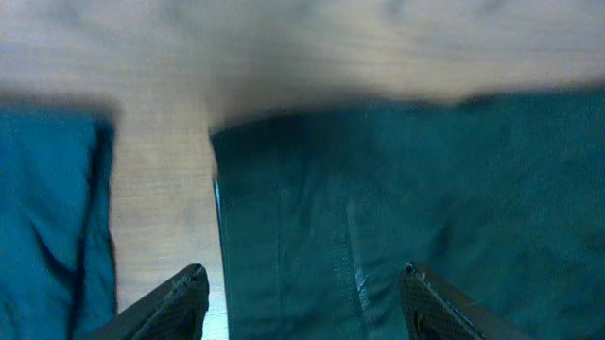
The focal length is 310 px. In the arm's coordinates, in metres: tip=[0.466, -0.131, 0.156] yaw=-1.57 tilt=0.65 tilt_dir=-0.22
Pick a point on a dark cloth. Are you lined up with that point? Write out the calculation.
Dark cloth: pixel (58, 272)
Going straight down, the gripper lands at: (270, 246)
Gap right in the image ≈ -0.138 m
Gap up in the image ≈ -0.016 m
Image right, in the arm's axes = (cos(yaw), sin(yaw)) = (cos(-1.57), sin(-1.57)) = (0.001, -1.000)
Image up, in the arm's axes = (-sin(yaw), cos(yaw)) = (1.000, 0.001)
Move = gap right · image right + gap up · image up = -0.138 · (0.001, -1.000) + (-0.016) · (1.000, 0.001) = (-0.016, 0.138) m
Goal = tip + move = (0.466, -0.131) + (-0.016, 0.138) = (0.450, 0.007) m
Distance to move = √((-0.016)² + 0.138²) = 0.139 m
Lined up (within 0.02 m)? 0.139 ≥ 0.02, so no
